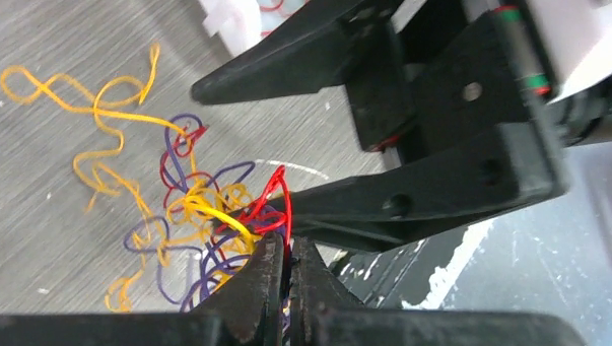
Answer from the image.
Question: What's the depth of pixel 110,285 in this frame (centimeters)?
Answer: 33.2

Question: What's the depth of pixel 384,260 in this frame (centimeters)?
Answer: 46.5

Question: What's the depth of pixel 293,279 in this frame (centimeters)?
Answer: 10.2

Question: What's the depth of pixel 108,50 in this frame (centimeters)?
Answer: 34.6

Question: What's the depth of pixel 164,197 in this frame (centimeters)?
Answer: 35.9

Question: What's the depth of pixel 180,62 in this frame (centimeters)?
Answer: 37.4

